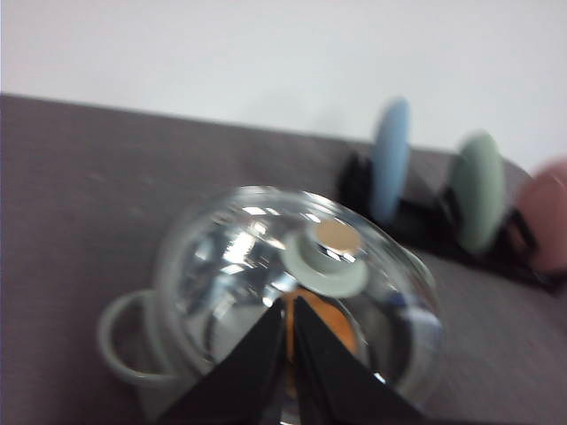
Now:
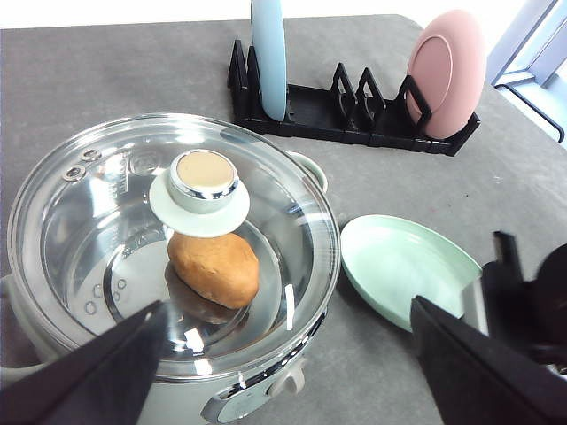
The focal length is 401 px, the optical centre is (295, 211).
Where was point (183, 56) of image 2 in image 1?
[306, 159]
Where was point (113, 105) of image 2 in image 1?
[243, 186]
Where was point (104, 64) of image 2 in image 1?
[242, 153]
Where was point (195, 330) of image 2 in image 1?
hidden
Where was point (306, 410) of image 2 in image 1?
out of view
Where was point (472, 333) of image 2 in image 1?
on the gripper
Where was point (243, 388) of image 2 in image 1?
out of view
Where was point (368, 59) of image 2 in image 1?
hidden
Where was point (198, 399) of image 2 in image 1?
out of view
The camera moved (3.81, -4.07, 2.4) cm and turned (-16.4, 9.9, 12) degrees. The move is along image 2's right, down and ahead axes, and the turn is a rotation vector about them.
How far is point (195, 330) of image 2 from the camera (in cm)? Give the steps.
In image 1: hidden, so can't triangulate
Depth ~ 37.9 cm
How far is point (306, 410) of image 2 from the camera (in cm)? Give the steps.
In image 1: out of view, so can't triangulate
Depth ~ 38.9 cm
